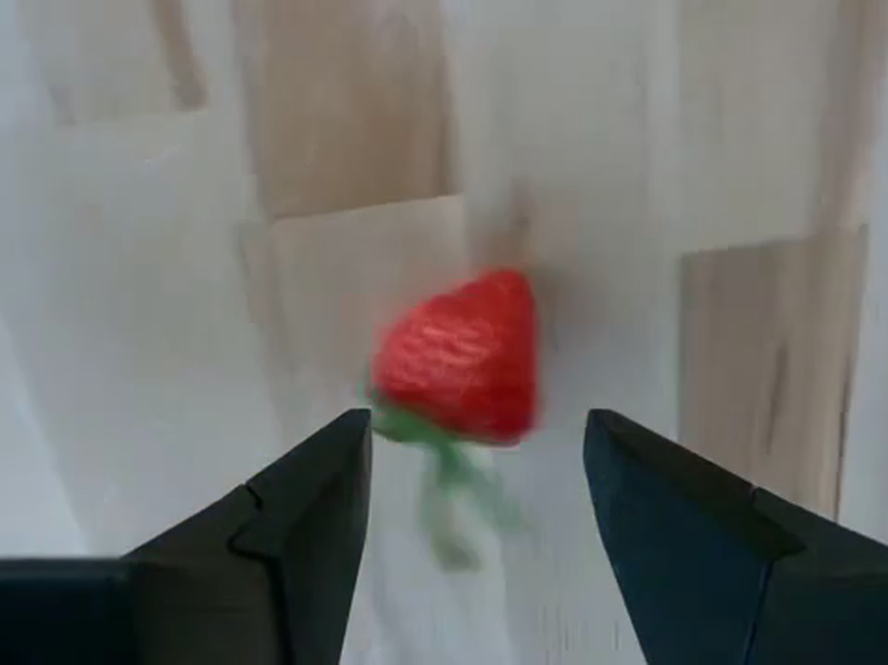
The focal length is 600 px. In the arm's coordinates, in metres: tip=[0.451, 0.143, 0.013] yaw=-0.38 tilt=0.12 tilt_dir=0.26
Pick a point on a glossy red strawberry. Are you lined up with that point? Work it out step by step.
Glossy red strawberry: pixel (463, 359)
Spot straight below the gripper: (490, 439)
Gap right in the picture ≈ -0.005 m
Gap up in the picture ≈ 0.016 m
Picture right, in the arm's axes = (cos(yaw), sin(yaw)) = (cos(-0.38), sin(-0.38)) = (0.929, -0.371)
Picture up, in the arm's axes = (-sin(yaw), cos(yaw)) = (0.371, 0.929)
Move = gap right × picture right + gap up × picture up = -0.005 × (0.929, -0.371) + 0.016 × (0.371, 0.929) = (0.001, 0.017) m
Goal = tip + move = (0.451, 0.143) + (0.001, 0.017) = (0.452, 0.160) m
Distance to move = √(0.001² + 0.017²) = 0.017 m
Lined up (within 0.02 m)? 0.017 < 0.02, so yes
